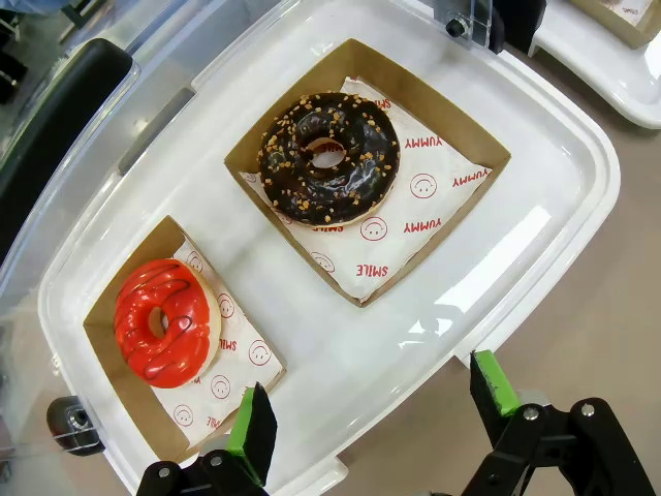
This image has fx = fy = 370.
<question>What distance is the red donut at (161, 321) from the camera at, in centimetres?</question>
<answer>approx. 25.1 cm</answer>
<question>Estimate depth: the spot at (304, 378). Give it in centimetres.</question>
<answer>approx. 23.4 cm</answer>
<question>What's the spatial distance between the spot at (356, 470) and the red donut at (161, 321), in centimetres?</question>
<answer>approx. 17.3 cm</answer>
<question>Depth of the spot at (356, 470) from the viewer, in centimetres?</question>
<answer>approx. 22.8 cm</answer>
